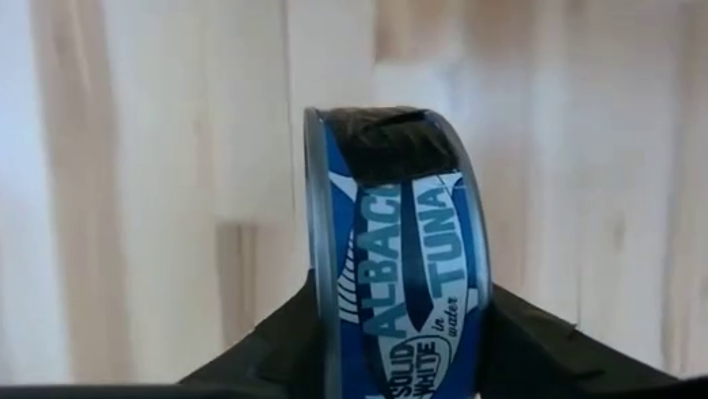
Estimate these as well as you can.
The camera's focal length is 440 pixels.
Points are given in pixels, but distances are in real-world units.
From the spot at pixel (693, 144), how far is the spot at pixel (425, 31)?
15.0 cm.
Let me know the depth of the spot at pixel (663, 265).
22.9 cm.
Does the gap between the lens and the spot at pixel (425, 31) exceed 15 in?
No.
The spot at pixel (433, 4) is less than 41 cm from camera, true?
Yes.
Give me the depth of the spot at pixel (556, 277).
23.1 cm.
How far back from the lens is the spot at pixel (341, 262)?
8.0 cm.
